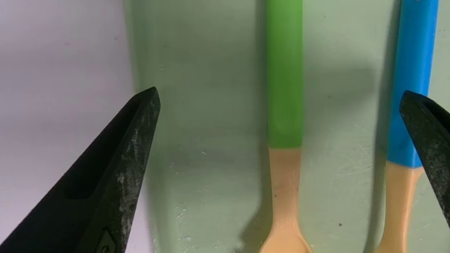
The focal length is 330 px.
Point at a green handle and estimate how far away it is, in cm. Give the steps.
Location: (285, 73)
Endpoints: (267, 51), (302, 50)
Size in the image = √((302 − 267)² + (51 − 50)²) = 35 px
Actual size ≈ 1.4 cm
Depth = focal length × actual size / size in the image = 330 × 1.4 / 35 = 13.2 cm
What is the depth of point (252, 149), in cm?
15.0
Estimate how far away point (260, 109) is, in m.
0.14
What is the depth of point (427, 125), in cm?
10.2
